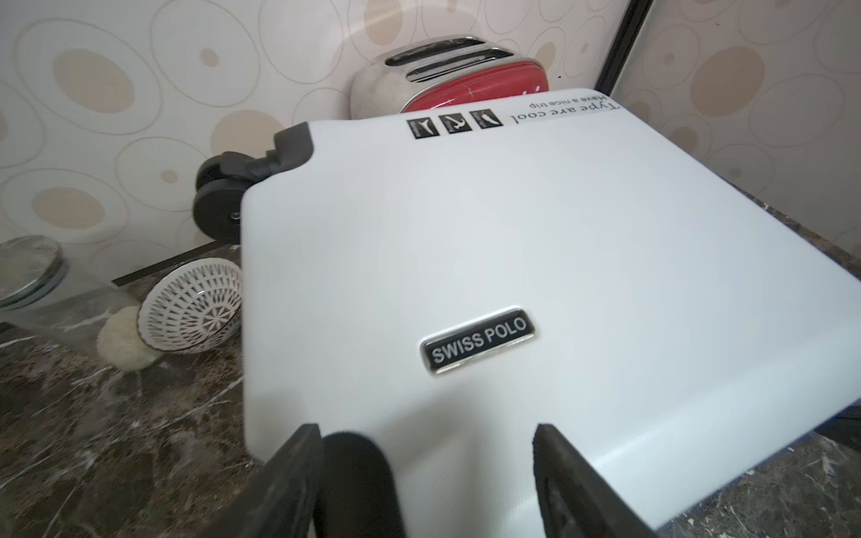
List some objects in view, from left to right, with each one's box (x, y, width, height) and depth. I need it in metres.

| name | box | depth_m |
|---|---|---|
| white plastic basket | [137, 258, 105, 95] | 0.374 |
| red toaster | [350, 35, 198, 84] | 0.358 |

